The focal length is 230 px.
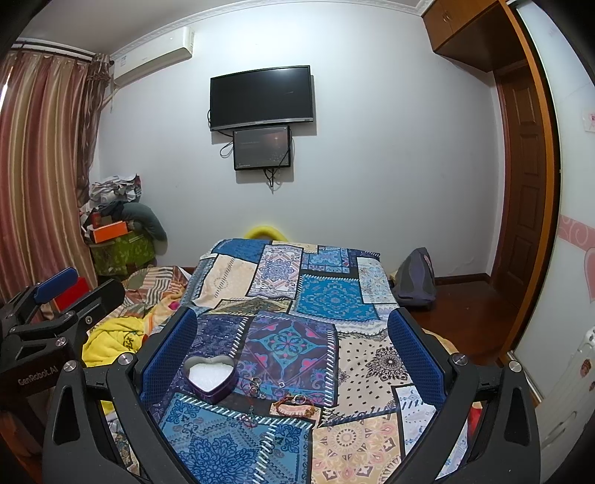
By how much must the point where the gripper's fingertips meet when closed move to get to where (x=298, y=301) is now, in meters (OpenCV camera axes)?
(0.025, 0.141, 0.595)

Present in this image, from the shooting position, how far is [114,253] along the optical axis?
4.404 feet

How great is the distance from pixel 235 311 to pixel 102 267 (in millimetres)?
1604

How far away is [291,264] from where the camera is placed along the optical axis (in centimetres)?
91.0

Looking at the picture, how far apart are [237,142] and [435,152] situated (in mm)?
1455

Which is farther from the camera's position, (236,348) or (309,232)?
(309,232)

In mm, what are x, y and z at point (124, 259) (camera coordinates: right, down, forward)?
(-1234, 99, 1382)

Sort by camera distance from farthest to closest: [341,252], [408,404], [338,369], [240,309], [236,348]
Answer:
[341,252] → [240,309] → [236,348] → [338,369] → [408,404]

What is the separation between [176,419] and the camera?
25.7 centimetres

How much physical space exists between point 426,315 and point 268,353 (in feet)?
4.520

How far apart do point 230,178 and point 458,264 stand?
2.033 metres

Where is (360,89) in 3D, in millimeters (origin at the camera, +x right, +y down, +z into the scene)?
(495, -1111, 1299)

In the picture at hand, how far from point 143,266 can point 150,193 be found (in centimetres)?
61.8

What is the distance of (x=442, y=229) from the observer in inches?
61.13

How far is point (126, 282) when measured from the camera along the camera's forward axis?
108.7 centimetres

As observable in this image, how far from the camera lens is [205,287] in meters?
0.751

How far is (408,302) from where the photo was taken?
4.575 feet

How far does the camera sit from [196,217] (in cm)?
170.0

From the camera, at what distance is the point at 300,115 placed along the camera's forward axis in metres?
1.344

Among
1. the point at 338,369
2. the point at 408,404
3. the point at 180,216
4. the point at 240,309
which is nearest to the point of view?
the point at 408,404

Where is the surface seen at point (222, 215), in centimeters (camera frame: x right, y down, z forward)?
(-51.3, -23.7, 167.8)

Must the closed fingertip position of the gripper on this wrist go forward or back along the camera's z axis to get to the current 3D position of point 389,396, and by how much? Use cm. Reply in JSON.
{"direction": "forward", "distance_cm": 14.3}

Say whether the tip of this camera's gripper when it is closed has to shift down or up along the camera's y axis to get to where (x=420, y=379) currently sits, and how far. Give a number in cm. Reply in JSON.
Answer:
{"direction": "down", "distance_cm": 2.2}

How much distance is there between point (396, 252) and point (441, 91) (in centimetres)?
139.3

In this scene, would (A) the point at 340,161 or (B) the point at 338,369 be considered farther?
(A) the point at 340,161

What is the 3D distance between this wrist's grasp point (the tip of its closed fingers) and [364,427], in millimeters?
269

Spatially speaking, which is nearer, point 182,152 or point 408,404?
point 408,404
